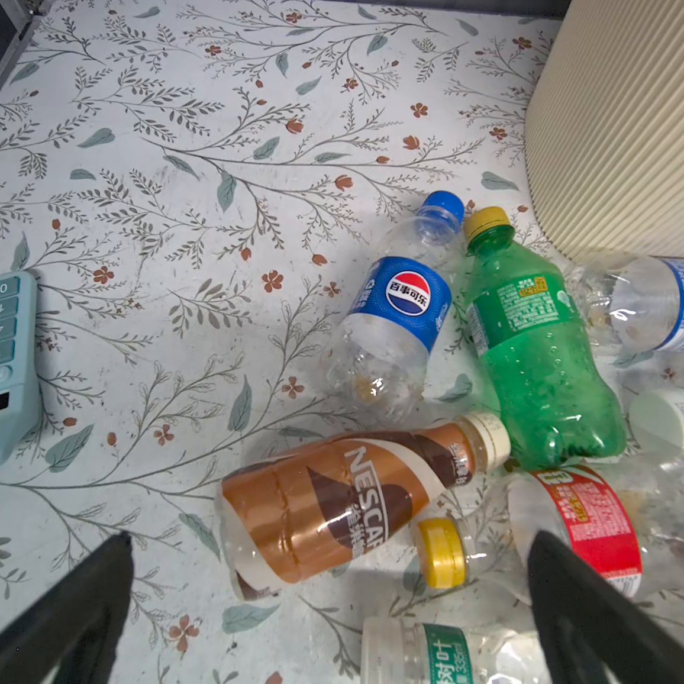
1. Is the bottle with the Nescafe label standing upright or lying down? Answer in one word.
Lying
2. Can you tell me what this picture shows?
Several plastic drink bottles lie on a white surface with a floral pattern, next to a cream ribbed object and a light blue device with buttons.
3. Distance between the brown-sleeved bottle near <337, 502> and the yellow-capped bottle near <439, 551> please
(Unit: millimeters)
56 mm
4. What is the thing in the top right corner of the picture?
It is a large cream-coloured object with a ribbed surface.
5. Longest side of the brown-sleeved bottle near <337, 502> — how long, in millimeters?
161 mm
